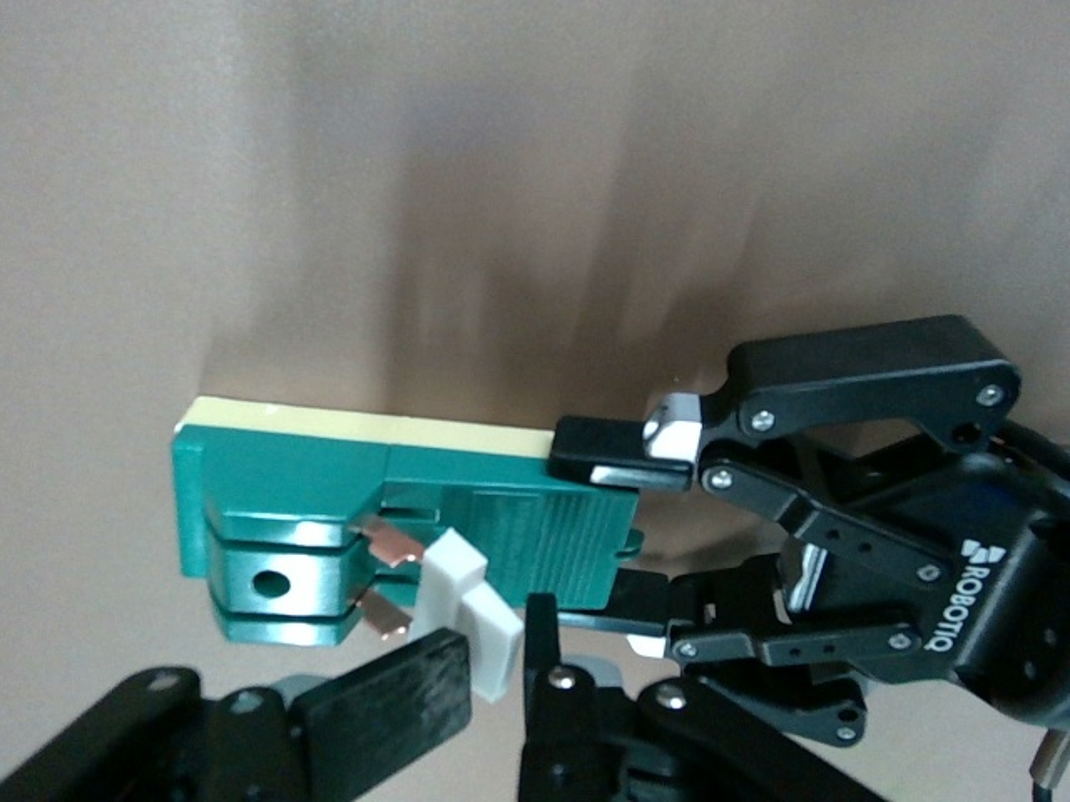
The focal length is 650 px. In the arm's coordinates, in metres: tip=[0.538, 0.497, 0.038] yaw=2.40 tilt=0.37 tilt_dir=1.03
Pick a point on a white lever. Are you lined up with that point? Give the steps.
White lever: at (470, 612)
Where the gripper would land: (494, 588)
Gap right in the image ~ -0.005 m
Gap up in the image ~ 0.024 m (as if seen from straight overhead; perspective puts the point's pixel below the landing spot)
Image right, in the arm's axes = (cos(yaw), sin(yaw)) = (cos(2.40), sin(2.40)) = (-0.737, 0.675)
Image up, in the arm's axes = (-sin(yaw), cos(yaw)) = (-0.675, -0.737)
Move = gap right * image right + gap up * image up = -0.005 * (-0.737, 0.675) + 0.024 * (-0.675, -0.737) = (-0.013, -0.021) m
Target = tip + move = (0.538, 0.497) + (-0.013, -0.021) = (0.525, 0.476) m
Length of the move = sqrt((-0.013)**2 + (-0.021)**2) = 0.025 m
Lined up (within 0.02 m)? 0.025 >= 0.02, so no
